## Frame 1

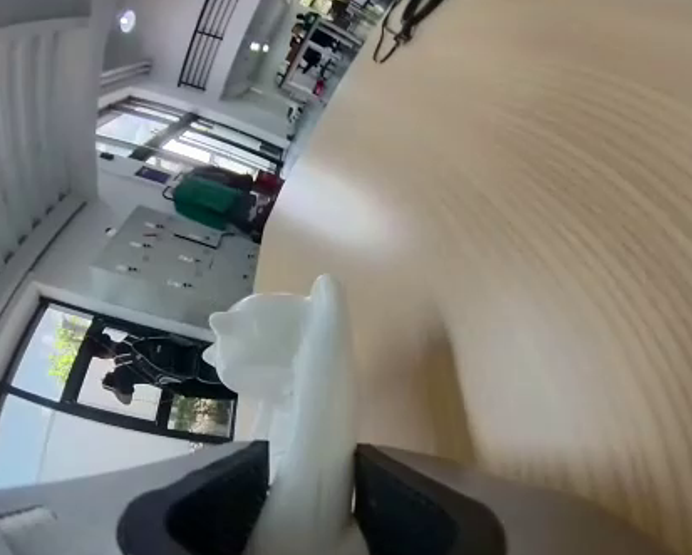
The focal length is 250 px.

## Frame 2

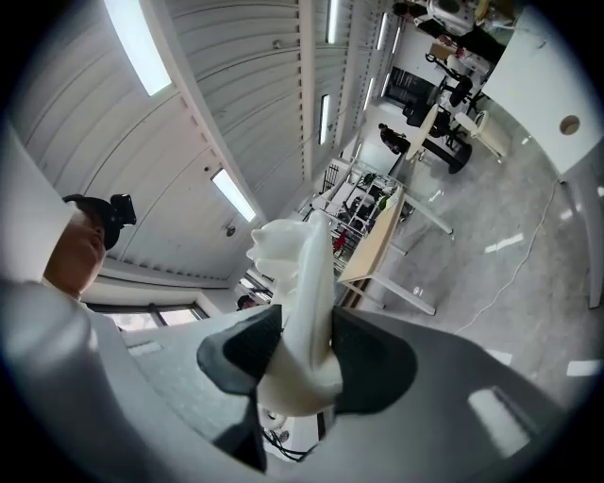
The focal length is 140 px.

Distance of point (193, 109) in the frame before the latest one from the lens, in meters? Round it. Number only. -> 4.4
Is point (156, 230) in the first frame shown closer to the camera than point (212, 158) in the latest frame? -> no
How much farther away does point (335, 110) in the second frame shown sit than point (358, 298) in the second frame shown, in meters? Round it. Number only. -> 0.4
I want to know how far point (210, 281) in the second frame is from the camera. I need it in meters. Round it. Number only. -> 2.6
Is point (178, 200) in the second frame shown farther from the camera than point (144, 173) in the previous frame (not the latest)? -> no
